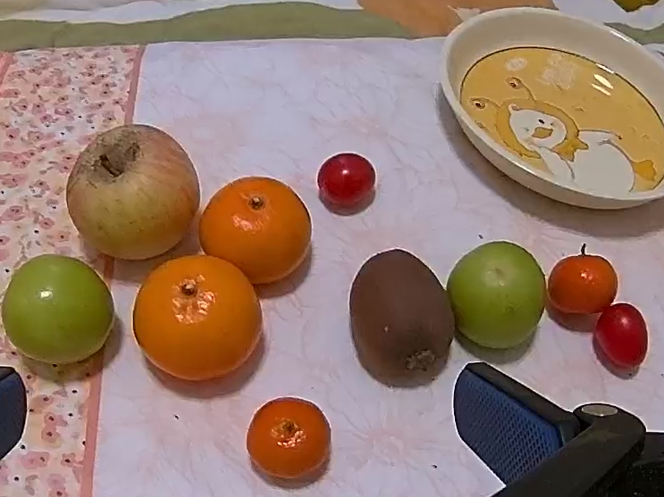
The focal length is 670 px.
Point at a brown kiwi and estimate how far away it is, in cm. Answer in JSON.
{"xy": [402, 319], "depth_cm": 30.9}
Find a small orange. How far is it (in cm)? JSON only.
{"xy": [194, 311], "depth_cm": 30.5}
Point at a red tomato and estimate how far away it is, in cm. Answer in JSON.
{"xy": [620, 332], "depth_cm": 30.9}
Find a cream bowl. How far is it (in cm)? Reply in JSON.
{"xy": [501, 29], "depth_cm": 47.7}
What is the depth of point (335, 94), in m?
0.465
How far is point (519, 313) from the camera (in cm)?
30.7
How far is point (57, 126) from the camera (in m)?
0.460
